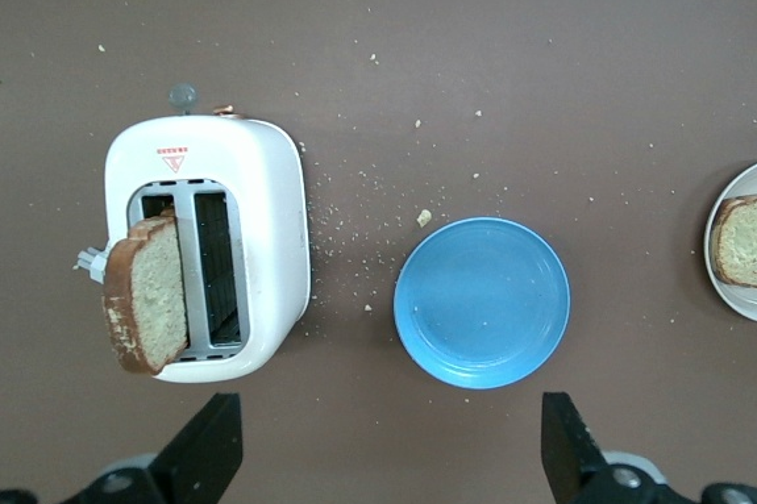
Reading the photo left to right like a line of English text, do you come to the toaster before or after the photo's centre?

Before.

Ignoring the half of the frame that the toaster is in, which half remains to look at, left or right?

Right.

